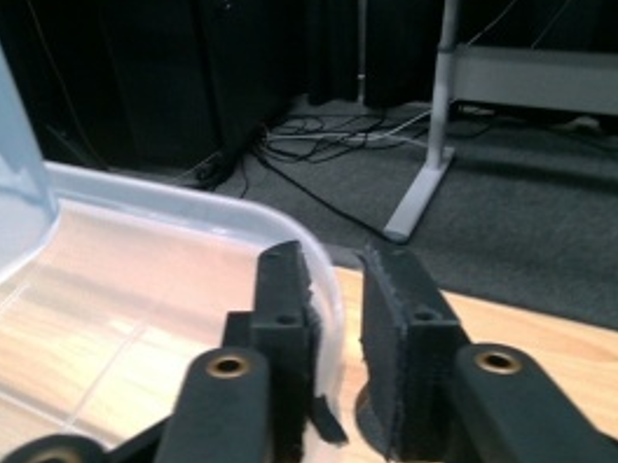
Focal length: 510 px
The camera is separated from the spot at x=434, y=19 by 171.5 centimeters.
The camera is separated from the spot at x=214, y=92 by 141.3 centimeters.
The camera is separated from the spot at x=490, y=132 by 179.2 centimeters.
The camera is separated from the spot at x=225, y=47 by 143.3 centimeters.
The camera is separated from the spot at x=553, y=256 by 128.1 centimeters.
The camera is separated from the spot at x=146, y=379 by 25.2 centimeters.
